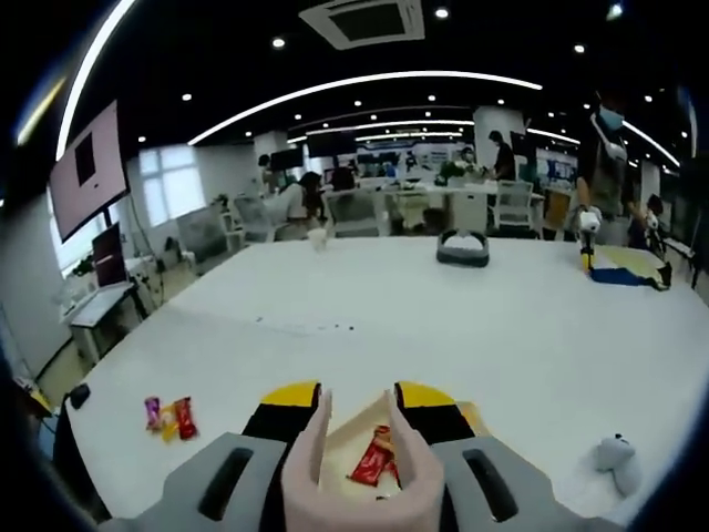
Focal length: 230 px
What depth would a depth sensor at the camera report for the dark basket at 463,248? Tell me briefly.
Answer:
Maybe 64.4 cm.
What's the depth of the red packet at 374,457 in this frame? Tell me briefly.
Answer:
Depth: 20.6 cm.
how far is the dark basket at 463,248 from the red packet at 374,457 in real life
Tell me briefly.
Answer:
The distance is about 59.7 cm.
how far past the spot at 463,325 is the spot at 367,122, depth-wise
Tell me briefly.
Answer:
Roughly 468.9 cm.
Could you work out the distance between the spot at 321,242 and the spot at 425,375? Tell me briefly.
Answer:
Around 66.2 cm.
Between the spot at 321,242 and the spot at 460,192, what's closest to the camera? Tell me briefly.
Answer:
It looks like the spot at 321,242 is nearer.
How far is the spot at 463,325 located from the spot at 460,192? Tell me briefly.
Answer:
approx 233.4 cm
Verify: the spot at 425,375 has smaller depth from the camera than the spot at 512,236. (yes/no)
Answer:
yes
